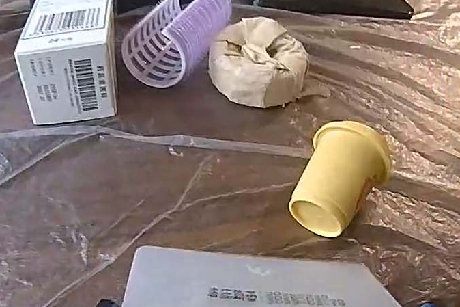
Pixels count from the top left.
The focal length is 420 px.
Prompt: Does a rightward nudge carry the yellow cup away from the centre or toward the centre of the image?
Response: Away from the centre

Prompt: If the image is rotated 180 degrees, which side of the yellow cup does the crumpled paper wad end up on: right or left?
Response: Right

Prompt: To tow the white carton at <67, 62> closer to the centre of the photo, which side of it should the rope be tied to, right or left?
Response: Right

